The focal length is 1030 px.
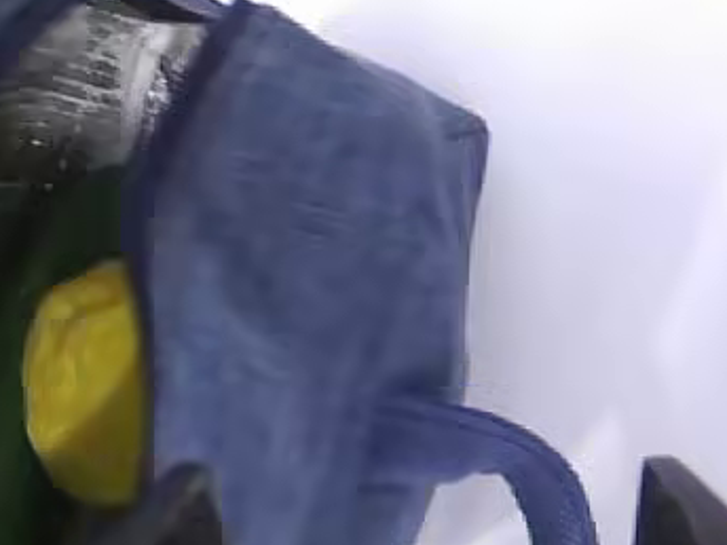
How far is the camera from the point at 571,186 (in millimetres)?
348

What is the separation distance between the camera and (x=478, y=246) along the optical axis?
359mm

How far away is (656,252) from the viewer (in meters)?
0.33

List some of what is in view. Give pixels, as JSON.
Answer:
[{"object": "bag", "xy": [299, 227]}, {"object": "lemon", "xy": [85, 383]}]

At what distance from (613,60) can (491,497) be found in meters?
0.15

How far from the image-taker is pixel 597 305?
0.34m

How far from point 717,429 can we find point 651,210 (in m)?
0.07

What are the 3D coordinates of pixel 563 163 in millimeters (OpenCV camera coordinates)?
(68, -37, 351)

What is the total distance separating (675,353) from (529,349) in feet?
0.16

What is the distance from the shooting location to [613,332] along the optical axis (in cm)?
33.7

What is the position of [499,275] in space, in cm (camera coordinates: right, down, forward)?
(4.7, 0.1, 35.5)

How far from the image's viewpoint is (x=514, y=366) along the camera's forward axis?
34.9cm

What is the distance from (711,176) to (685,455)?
90mm

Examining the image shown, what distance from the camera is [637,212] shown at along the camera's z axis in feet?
1.11

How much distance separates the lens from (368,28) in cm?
38.7
